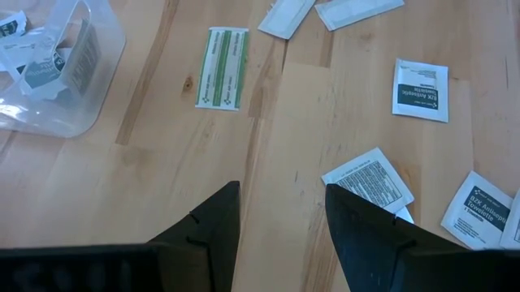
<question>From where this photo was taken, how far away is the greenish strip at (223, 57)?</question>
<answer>25.2 centimeters or so.</answer>
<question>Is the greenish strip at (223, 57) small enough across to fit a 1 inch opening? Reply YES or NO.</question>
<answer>NO</answer>
